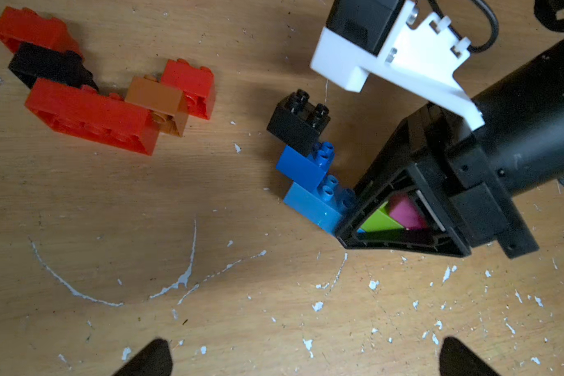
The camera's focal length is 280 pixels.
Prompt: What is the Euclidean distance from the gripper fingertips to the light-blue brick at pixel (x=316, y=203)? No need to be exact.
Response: ~0.10 metres

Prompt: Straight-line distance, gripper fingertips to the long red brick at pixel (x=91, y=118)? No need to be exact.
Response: ~0.18 metres

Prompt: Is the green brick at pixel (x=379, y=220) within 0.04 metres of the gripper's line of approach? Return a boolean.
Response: False

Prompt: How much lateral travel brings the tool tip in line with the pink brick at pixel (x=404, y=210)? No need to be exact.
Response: Right: 0.06 metres

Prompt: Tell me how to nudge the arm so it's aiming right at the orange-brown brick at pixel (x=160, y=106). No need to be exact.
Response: Left: 0.09 metres / up: 0.05 metres

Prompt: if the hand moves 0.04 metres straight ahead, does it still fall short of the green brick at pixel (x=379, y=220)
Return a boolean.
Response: True

